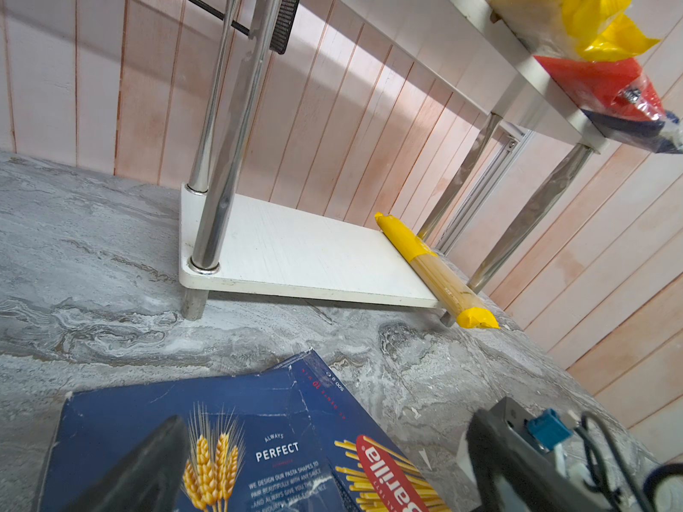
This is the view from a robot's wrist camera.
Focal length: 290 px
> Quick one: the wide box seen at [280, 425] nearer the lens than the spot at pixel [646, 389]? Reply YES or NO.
YES.
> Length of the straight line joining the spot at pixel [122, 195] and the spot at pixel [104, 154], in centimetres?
9.8 cm.
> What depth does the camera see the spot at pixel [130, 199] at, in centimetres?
40.3 cm.
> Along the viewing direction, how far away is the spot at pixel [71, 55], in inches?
14.6 in.
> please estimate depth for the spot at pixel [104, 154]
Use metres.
0.439 m.
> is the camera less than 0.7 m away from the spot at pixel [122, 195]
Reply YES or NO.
YES.
